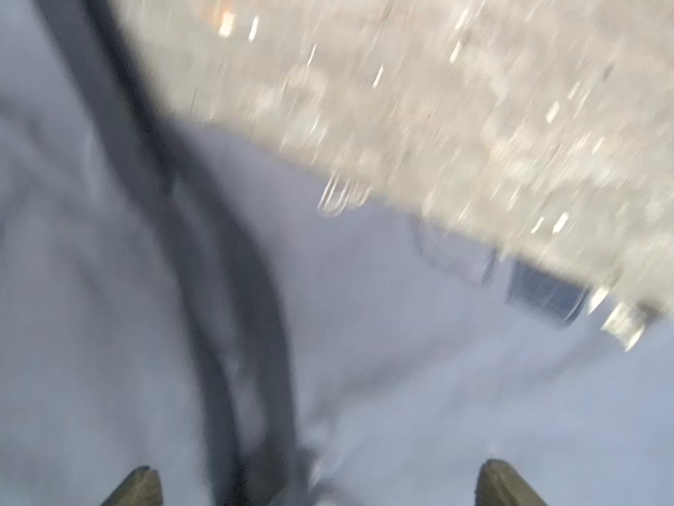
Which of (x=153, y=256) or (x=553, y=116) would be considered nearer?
(x=153, y=256)

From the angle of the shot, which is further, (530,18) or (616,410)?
(530,18)

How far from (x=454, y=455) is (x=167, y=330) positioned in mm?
146

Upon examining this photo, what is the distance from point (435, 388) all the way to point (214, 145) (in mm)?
159

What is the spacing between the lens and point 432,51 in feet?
0.968

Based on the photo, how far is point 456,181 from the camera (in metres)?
0.274

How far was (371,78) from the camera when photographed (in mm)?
276

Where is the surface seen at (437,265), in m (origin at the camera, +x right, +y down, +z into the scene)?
(0.054, 0.006, 0.256)

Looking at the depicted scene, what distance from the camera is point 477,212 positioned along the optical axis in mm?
273

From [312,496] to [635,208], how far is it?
0.263 meters

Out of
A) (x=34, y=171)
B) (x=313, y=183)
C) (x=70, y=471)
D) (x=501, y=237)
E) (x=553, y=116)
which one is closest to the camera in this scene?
(x=70, y=471)

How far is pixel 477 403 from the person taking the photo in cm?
24.2

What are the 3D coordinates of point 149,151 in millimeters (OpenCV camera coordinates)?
(-91, -46, 223)

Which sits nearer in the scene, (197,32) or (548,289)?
(197,32)

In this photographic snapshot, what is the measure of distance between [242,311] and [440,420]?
4.26 inches

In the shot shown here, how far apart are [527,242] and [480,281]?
4.2cm

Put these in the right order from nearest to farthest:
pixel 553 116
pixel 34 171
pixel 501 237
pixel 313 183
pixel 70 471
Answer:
pixel 70 471, pixel 34 171, pixel 313 183, pixel 501 237, pixel 553 116

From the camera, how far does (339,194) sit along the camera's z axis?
0.249 metres

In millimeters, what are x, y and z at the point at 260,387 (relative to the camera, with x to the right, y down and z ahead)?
(-35, 56, 212)

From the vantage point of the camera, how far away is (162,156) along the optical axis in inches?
8.83

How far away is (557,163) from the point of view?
0.993 ft

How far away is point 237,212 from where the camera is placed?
0.752ft
